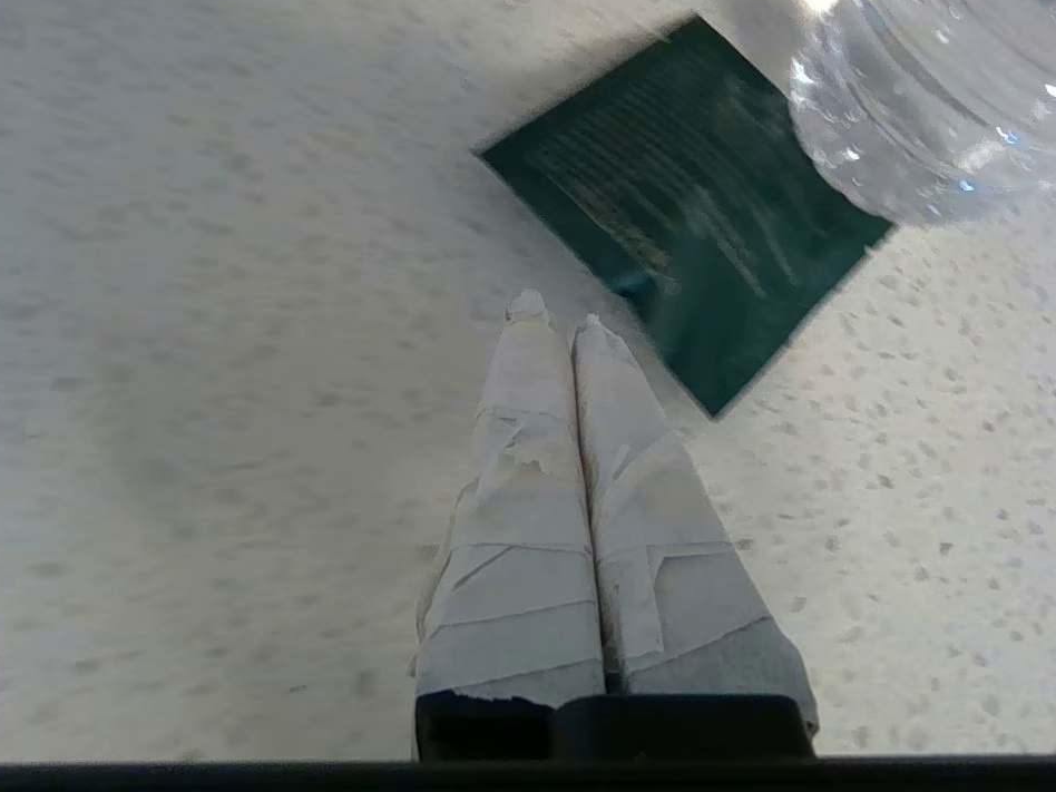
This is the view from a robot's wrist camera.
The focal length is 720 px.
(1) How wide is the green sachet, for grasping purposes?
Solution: 73 millimeters
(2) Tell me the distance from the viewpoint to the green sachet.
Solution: 162 millimeters.
